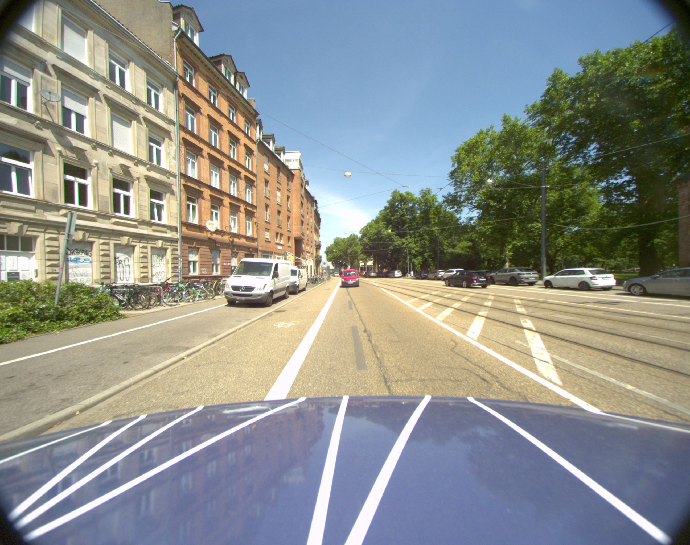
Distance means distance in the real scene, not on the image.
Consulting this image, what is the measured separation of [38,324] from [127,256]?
28.6ft

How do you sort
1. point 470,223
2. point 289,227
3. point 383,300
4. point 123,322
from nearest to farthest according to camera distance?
point 123,322, point 383,300, point 289,227, point 470,223

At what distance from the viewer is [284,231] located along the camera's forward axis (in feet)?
102

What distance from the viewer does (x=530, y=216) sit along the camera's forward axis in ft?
111

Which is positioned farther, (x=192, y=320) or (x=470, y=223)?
(x=470, y=223)

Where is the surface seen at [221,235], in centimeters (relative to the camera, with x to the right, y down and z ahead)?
(-1030, -328, 1997)

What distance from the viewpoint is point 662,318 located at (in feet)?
25.7

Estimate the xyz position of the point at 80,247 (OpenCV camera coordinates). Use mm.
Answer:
(-12752, -1335, 11628)

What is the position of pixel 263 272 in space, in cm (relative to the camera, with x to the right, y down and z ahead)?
(-439, -14, 1289)

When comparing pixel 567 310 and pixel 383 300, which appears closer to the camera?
pixel 567 310

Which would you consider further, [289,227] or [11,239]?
[289,227]

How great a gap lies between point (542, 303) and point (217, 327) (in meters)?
13.7

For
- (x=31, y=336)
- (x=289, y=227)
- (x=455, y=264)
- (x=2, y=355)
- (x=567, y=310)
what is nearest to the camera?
(x=2, y=355)

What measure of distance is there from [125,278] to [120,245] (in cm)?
179

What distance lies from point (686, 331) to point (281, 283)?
1410cm

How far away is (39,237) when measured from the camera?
403 inches

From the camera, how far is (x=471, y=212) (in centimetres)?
3884

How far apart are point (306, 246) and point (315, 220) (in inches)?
419

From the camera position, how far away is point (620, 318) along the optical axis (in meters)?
7.87

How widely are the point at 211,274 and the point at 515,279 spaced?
25.3m

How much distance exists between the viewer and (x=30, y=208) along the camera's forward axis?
9.96 meters

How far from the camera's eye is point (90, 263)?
12.0 metres

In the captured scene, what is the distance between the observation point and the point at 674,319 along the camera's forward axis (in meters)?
7.70
